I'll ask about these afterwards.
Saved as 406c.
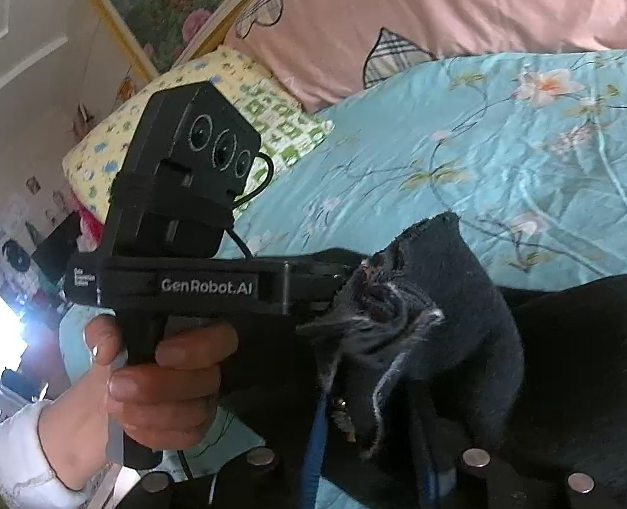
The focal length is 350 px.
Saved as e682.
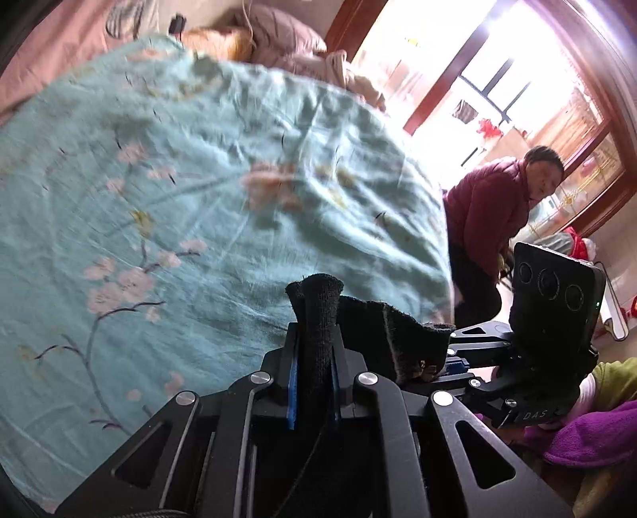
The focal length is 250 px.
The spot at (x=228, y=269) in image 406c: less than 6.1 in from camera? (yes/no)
Yes
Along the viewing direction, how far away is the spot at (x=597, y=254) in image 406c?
6 in
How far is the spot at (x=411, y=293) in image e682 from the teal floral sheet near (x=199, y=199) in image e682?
8 in
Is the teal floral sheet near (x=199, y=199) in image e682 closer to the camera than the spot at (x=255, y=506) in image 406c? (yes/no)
No
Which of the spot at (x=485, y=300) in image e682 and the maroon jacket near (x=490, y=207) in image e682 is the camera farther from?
The spot at (x=485, y=300) in image e682
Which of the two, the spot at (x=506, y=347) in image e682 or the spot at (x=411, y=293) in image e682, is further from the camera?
The spot at (x=411, y=293) in image e682
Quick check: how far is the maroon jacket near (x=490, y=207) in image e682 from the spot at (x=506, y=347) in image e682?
33 in
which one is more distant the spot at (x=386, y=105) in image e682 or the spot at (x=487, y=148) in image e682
The spot at (x=487, y=148) in image e682
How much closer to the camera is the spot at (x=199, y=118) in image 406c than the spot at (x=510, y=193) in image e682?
19 in
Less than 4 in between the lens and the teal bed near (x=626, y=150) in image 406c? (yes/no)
No
